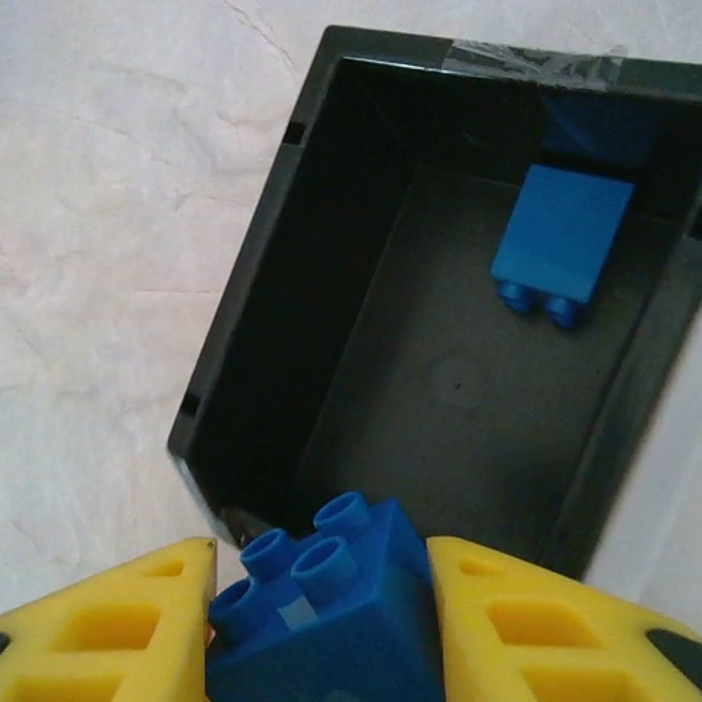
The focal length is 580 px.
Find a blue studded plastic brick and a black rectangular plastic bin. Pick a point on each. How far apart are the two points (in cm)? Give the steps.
Blue studded plastic brick: pixel (321, 606), depth ≈ 7.5 cm
Black rectangular plastic bin: pixel (249, 367), depth ≈ 18.7 cm
Offset across the image ≈ 3.6 cm
Depth offset = 18.7 - 7.5 = 11.2 cm
Distance = sqrt(offset across the image^2 + depth offset^2) = sqrt(3.6^2 + 11.2^2) = 11.8 cm
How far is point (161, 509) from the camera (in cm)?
28.2
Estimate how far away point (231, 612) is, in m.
0.08
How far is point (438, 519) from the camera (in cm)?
21.8
